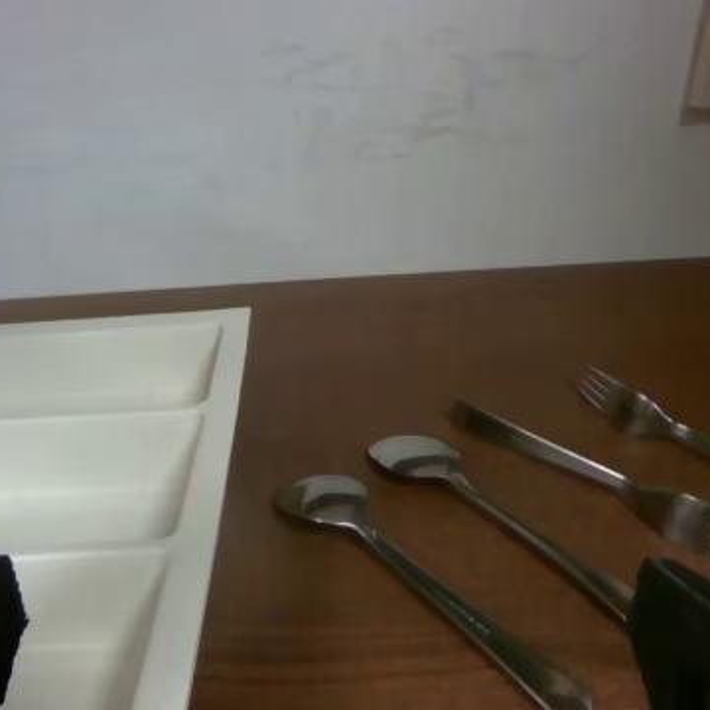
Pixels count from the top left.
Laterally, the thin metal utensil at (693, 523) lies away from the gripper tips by 188 mm right.
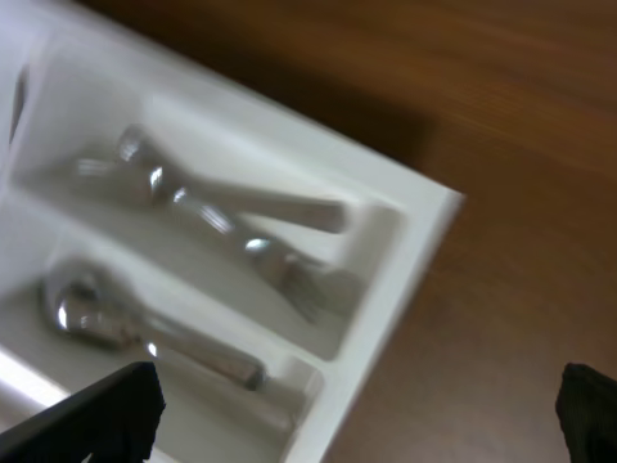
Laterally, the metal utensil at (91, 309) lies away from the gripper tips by 193 mm left.
